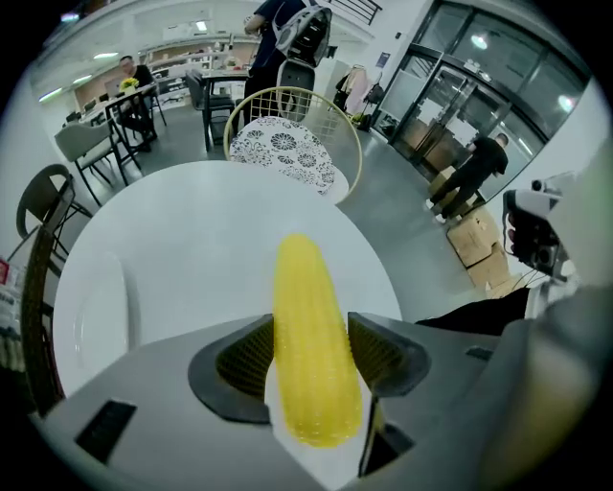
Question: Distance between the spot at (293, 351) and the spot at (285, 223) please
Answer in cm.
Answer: 15.3 centimetres.

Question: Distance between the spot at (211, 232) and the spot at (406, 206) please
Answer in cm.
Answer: 232.6 centimetres.

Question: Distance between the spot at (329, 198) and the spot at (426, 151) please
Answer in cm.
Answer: 395.6 centimetres.

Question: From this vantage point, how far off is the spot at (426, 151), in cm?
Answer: 253.8 centimetres.

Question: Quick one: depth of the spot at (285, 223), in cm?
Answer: 19.6 centimetres.

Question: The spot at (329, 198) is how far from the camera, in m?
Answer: 0.539 metres.

